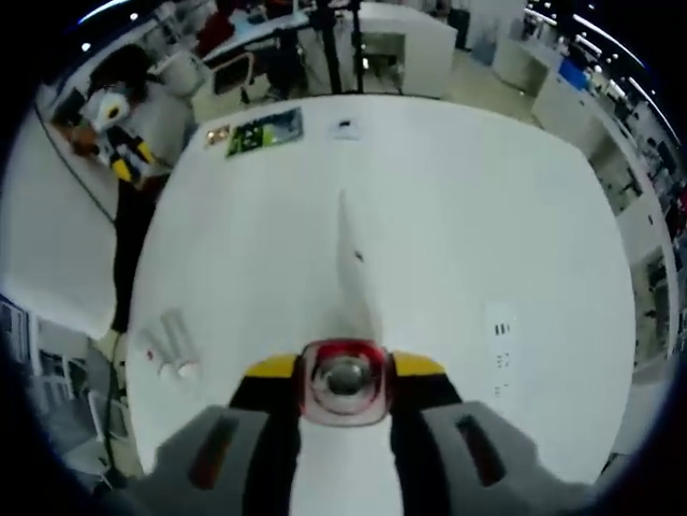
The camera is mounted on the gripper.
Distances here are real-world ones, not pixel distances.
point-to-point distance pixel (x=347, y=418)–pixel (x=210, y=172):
437 mm
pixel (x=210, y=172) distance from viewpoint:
350 mm
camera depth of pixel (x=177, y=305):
262 mm
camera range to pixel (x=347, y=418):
80 mm
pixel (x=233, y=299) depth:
262 mm
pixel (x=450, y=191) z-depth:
299 mm
